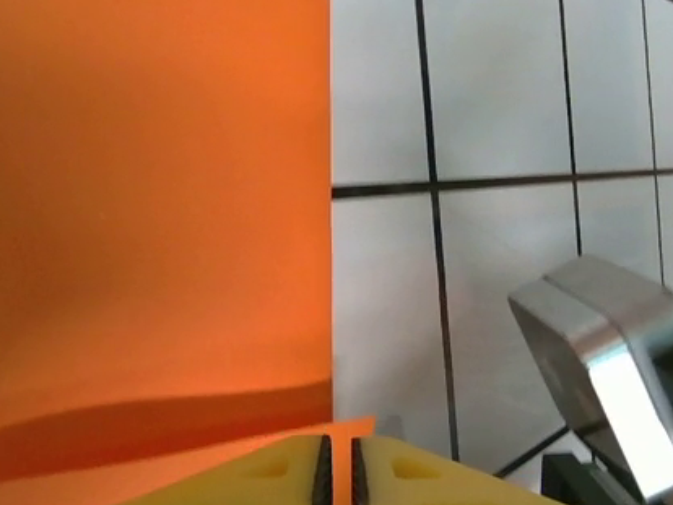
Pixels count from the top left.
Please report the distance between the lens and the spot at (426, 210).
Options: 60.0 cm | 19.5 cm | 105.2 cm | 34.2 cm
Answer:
19.5 cm
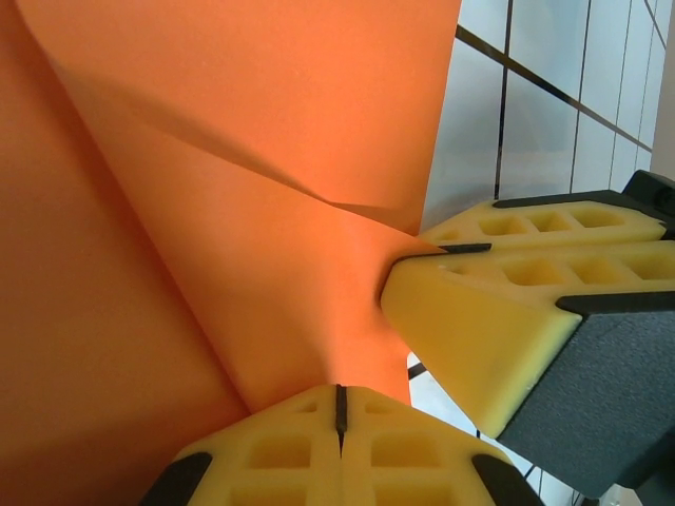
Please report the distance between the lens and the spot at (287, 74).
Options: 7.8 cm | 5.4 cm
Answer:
7.8 cm
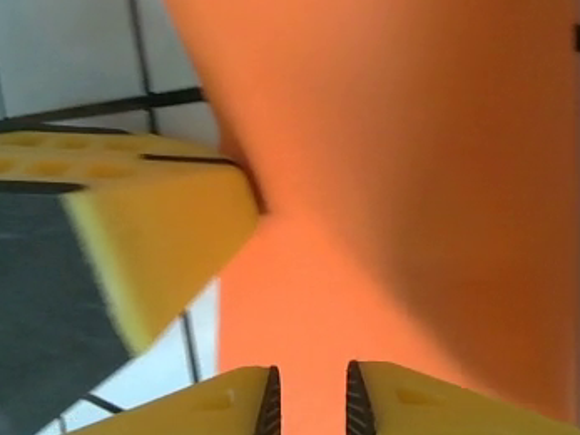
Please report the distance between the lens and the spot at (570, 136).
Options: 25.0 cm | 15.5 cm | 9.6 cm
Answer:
9.6 cm
